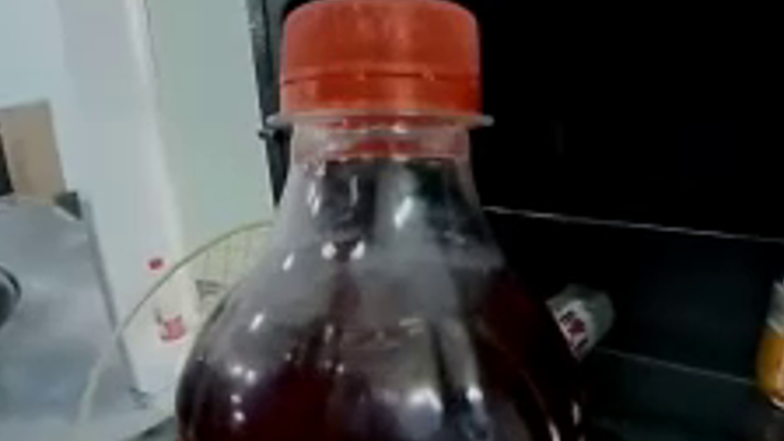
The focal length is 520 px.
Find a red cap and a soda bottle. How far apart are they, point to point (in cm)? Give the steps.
Red cap: pixel (365, 50), depth ≈ 6.7 cm
Soda bottle: pixel (379, 400), depth ≈ 5.6 cm
Offset across the image ≈ 4.1 cm
Depth offset = 6.7 - 5.6 = 1.1 cm
Total distance = √(offset across the image² + depth offset²) = √(4.1² + 1.1²) = 4.2 cm
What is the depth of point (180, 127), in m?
1.183
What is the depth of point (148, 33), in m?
1.166
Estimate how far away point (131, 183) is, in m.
1.181
